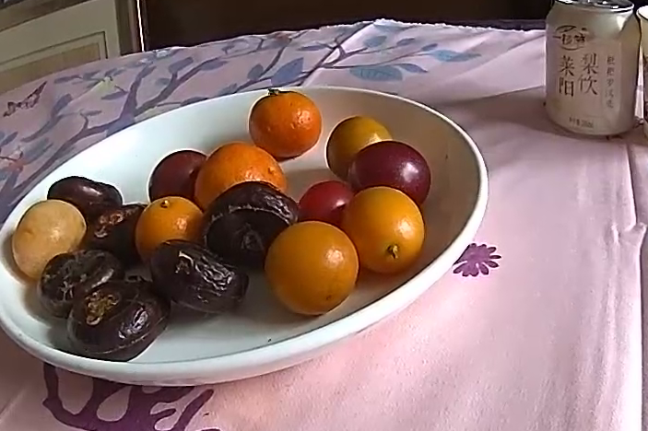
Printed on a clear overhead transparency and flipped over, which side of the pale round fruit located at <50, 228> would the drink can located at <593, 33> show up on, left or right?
Left
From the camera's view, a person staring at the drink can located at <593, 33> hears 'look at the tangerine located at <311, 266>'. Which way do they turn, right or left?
Left
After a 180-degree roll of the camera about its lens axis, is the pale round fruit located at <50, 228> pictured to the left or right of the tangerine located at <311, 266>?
Right
